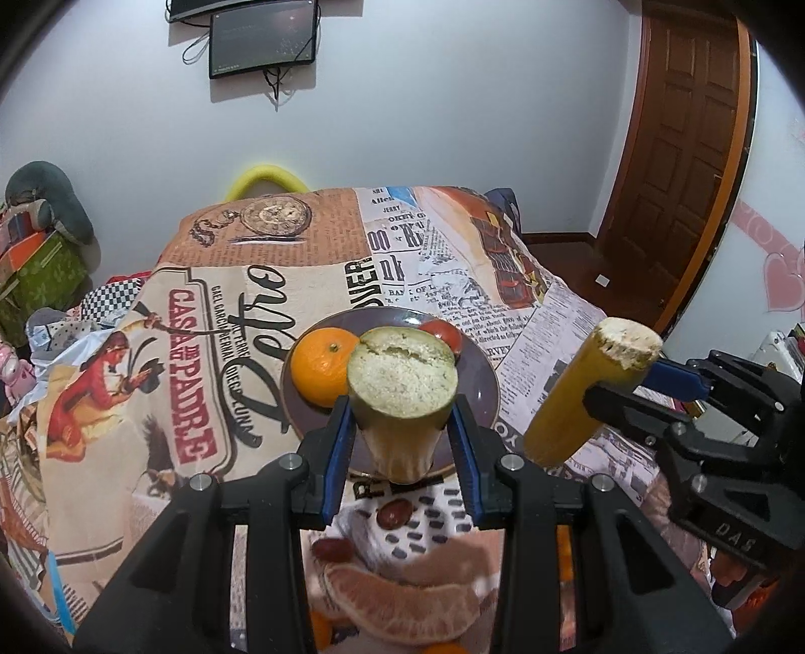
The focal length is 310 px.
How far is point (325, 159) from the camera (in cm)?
110.3
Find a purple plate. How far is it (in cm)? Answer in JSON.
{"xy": [476, 373], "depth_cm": 28.8}
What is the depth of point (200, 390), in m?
0.242
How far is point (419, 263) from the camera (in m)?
0.440
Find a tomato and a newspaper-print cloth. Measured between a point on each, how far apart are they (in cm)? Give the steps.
Tomato: at (457, 337), depth: about 28.4 cm
Newspaper-print cloth: at (177, 396), depth: about 23.0 cm
Offset in the image plane: about 27.0 cm
Depth offset = 28.4 - 23.0 = 5.4 cm
Straight-line distance = sqrt(offset in the image plane^2 + depth offset^2) = sqrt(27.0^2 + 5.4^2) = 27.5 cm
